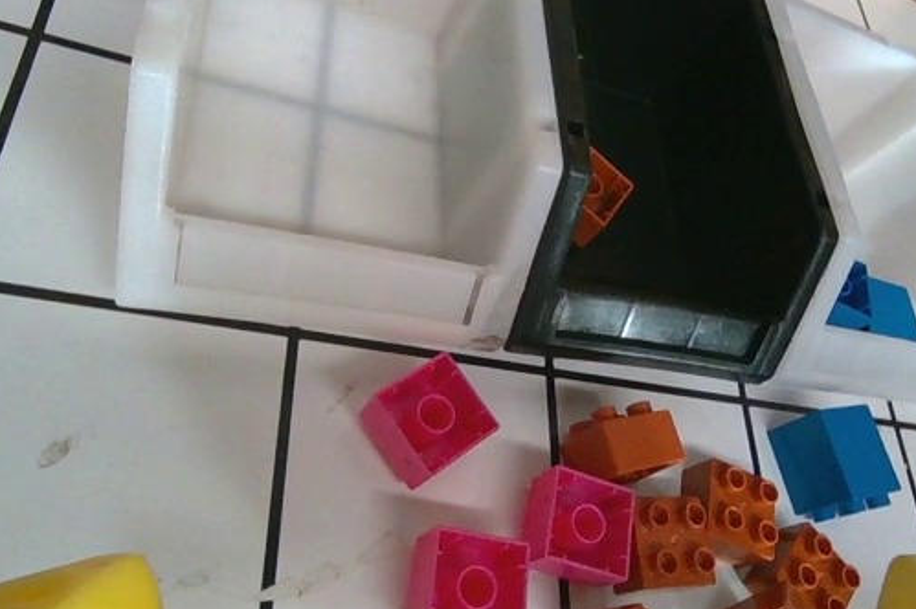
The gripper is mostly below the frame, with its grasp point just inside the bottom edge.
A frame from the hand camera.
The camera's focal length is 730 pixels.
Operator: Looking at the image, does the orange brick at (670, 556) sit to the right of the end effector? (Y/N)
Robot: Y.
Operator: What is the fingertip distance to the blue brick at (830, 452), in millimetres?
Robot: 243 mm.
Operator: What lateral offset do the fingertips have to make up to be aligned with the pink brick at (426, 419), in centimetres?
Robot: Left: 2.8 cm.
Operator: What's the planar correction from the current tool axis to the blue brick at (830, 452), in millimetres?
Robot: Right: 131 mm and down: 106 mm.
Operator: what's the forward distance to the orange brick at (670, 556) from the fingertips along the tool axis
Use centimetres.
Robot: 12.1 cm.
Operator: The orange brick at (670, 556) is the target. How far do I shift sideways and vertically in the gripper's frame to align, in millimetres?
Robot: Right: 55 mm and down: 110 mm.
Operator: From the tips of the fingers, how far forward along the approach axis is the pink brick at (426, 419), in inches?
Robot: 5.2 in.
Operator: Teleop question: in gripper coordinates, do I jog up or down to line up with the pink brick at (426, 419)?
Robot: Down.
